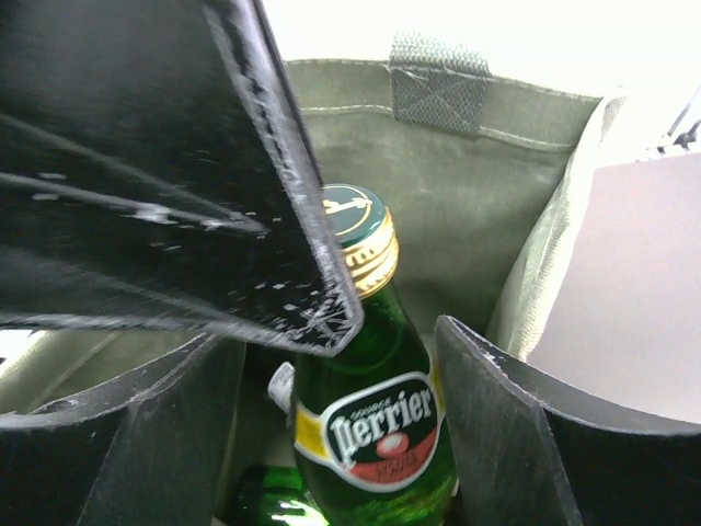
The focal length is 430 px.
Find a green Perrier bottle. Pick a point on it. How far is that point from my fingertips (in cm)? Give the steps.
Where the fingertips would meet: at (339, 325), depth ≈ 14.9 cm
Green Perrier bottle: at (374, 454), depth ≈ 12.5 cm
Forward = object depth - fingertip depth = 12.5 - 14.9 = -2.4 cm
Right of the fingertips ≈ 1.1 cm
Down from the fingertips ≈ 3.5 cm
Total distance = √(forward² + right² + down²) = √((-2.4)² + 1.1² + 3.5²) = 4.4 cm
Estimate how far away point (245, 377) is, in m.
0.385
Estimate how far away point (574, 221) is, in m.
0.129
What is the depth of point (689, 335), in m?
0.399
